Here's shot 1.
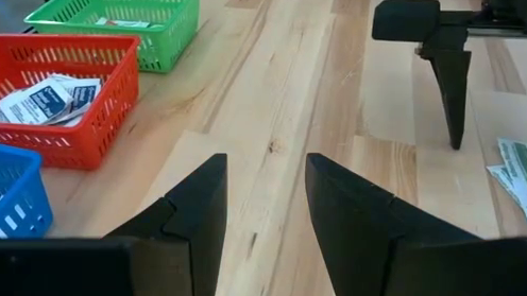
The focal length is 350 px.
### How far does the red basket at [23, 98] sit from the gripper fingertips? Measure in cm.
approx. 27.2 centimeters

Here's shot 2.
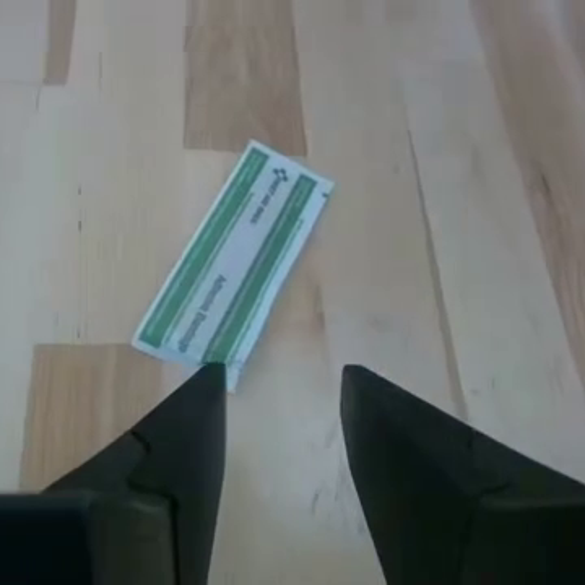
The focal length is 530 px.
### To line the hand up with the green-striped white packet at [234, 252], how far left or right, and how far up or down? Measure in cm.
left by 1.1 centimeters, up by 0.6 centimeters

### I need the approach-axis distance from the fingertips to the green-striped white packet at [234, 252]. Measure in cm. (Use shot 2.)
approx. 7.7 centimeters

